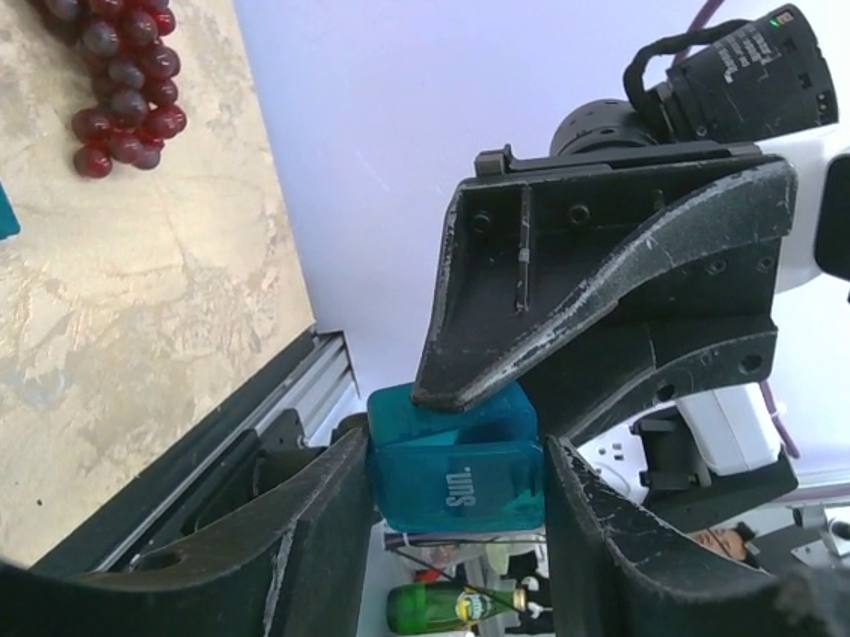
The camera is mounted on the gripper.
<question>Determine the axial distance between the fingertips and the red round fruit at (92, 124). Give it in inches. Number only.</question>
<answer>10.5</answer>
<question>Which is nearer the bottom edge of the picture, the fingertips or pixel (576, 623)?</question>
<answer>pixel (576, 623)</answer>
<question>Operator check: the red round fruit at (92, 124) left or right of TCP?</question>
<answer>left</answer>
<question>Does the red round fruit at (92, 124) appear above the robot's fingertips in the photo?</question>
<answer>yes</answer>
